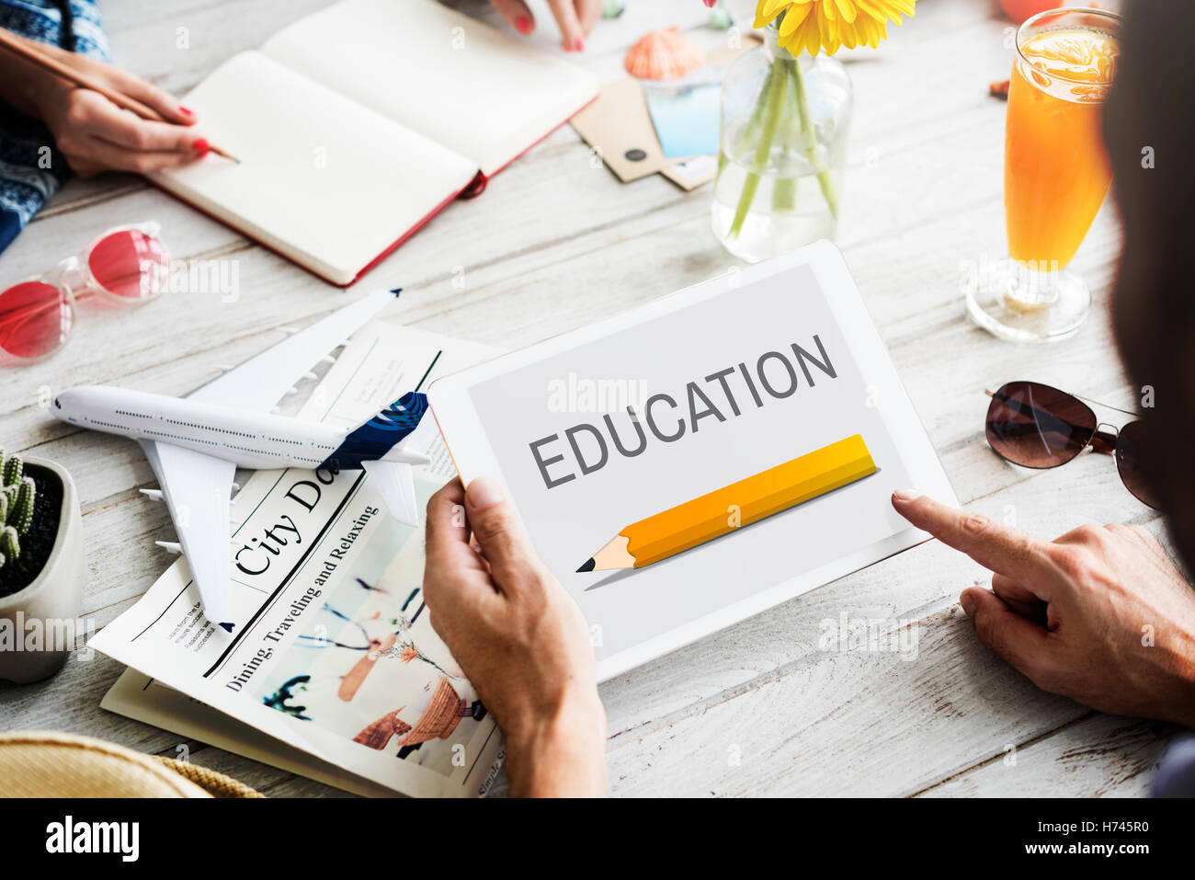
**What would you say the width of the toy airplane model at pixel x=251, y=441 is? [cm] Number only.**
21.5

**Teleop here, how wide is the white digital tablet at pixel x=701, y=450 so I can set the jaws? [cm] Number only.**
18.3

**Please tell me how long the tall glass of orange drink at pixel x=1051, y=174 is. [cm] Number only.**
20.4

